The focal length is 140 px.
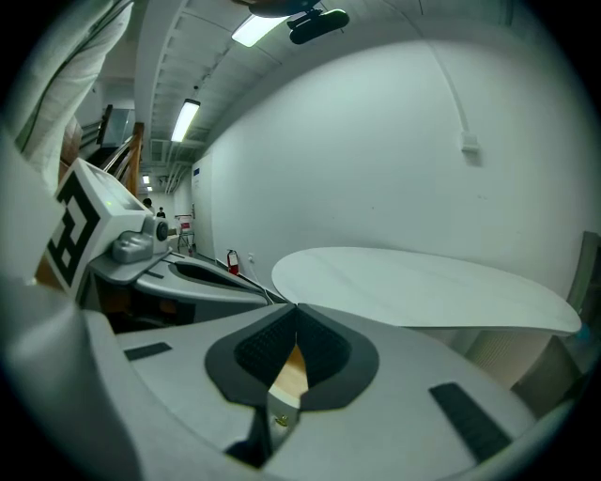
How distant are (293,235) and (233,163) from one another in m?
1.32

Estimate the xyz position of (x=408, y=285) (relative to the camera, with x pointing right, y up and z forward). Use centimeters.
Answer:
(31.4, -14.0, 34.4)

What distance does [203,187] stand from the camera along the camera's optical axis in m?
2.38

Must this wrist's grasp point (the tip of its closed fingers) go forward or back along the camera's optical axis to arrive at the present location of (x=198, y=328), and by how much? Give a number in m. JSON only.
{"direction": "back", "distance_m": 0.053}

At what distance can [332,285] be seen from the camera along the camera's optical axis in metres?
0.38

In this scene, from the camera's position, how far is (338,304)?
0.29 meters

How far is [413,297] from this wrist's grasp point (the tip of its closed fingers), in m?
0.35

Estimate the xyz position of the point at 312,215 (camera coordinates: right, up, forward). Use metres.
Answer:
(0.084, 0.156, 1.002)

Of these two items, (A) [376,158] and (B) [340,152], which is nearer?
(A) [376,158]

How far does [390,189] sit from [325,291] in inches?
25.91

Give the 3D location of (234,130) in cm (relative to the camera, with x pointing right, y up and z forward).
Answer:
(-89.8, 145.5, 154.4)

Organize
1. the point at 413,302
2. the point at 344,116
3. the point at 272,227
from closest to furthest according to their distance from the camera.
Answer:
the point at 413,302
the point at 344,116
the point at 272,227

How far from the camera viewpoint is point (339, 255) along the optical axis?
63.2cm

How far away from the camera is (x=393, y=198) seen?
2.169 ft

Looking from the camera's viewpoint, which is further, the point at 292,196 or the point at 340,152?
the point at 292,196

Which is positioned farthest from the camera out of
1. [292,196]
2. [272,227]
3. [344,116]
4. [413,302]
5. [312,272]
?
[272,227]

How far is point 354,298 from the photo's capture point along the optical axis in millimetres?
311

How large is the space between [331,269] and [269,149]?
4.028 ft

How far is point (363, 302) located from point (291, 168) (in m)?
1.05

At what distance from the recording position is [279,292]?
0.34 m

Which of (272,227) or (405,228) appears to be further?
(272,227)

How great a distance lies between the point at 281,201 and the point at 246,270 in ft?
3.47

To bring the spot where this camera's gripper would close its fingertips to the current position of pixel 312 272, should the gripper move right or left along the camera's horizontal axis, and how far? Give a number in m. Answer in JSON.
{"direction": "right", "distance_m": 0.045}

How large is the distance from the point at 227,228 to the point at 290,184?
51.02 inches

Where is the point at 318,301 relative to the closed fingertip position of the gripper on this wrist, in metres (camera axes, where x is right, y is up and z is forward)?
(0.049, -0.093, 0.200)

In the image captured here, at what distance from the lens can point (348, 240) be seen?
85.8 cm

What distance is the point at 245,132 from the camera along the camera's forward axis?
138.8 centimetres
